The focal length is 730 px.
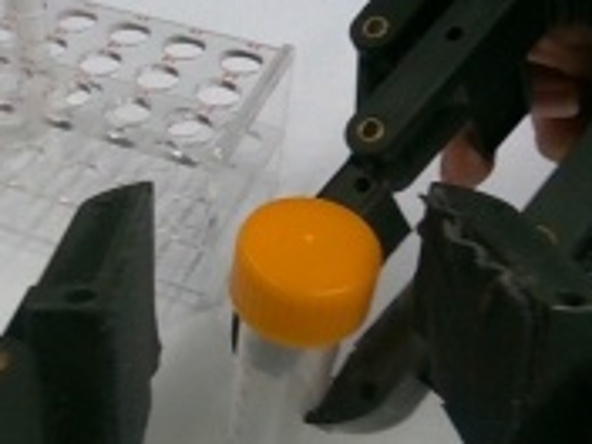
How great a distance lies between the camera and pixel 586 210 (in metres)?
0.119

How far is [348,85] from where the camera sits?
0.403m

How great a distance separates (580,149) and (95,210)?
79 millimetres

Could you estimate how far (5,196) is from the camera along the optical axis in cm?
30.9

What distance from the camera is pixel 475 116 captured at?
0.157 metres

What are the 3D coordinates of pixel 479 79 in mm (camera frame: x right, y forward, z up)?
(36, 148, 28)

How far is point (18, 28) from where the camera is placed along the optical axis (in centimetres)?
28.3

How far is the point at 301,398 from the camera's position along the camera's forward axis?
0.123m

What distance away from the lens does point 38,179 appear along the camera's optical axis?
0.315m

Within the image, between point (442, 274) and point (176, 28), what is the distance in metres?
0.229

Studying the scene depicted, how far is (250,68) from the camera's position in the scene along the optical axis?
0.285 m

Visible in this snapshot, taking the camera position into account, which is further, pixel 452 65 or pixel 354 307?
pixel 452 65

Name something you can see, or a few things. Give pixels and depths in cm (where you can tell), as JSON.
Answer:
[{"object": "orange cap", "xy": [307, 270], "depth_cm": 10.2}, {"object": "clear plastic rack", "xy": [85, 99]}]

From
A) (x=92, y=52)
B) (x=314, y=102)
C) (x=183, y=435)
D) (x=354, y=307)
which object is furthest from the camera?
(x=314, y=102)

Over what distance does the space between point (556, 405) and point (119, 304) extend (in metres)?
0.046

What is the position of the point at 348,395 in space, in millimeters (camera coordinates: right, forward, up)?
(8, 123, -29)

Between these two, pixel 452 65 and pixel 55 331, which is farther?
pixel 452 65
